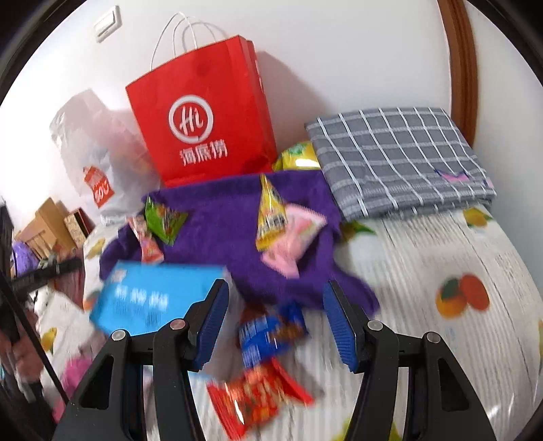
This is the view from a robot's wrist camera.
depth from camera for the yellow bag near 299,156 -> 33.9cm
Is it the folded grey checked cloth near 397,159 or the blue box near 152,299 that's closer to the camera? -> the blue box
Need to know how much deeper the spot at pixel 148,180 is than the red packet near 257,397. -> 26.5cm
What is the direct line distance between the yellow bag near 299,156 and the folded grey checked cloth near 397,159? -> 16.8cm
